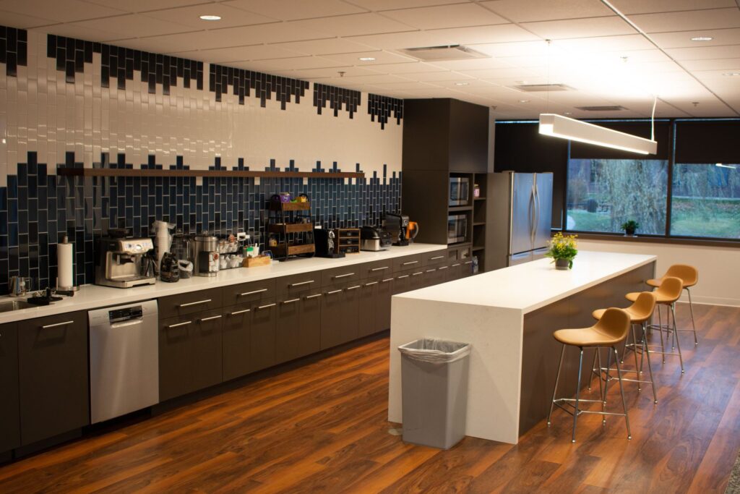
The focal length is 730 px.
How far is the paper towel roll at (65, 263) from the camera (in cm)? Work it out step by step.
Edges: (65, 236), (64, 291)
Physical size ≈ 35.3 cm
Size in the image = √((65 - 64)² + (291 - 236)²) = 55 px
Depth = focal length · physical size / size in the image = 730 · 35.3 / 55 = 468.5 cm
